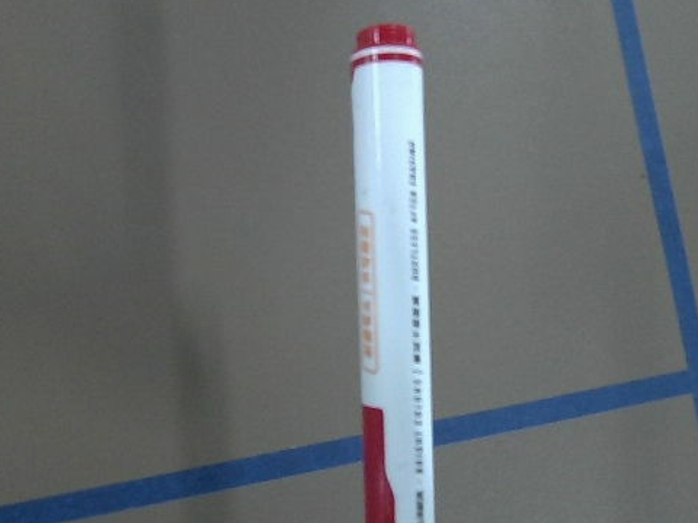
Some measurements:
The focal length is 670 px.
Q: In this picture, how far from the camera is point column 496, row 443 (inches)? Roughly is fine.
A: 10
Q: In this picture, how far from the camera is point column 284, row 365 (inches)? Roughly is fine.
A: 10
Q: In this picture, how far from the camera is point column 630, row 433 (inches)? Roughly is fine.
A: 11
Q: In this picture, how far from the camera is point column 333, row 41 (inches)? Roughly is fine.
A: 10
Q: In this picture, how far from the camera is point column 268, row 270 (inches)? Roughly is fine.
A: 10
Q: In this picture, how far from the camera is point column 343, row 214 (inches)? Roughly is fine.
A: 10
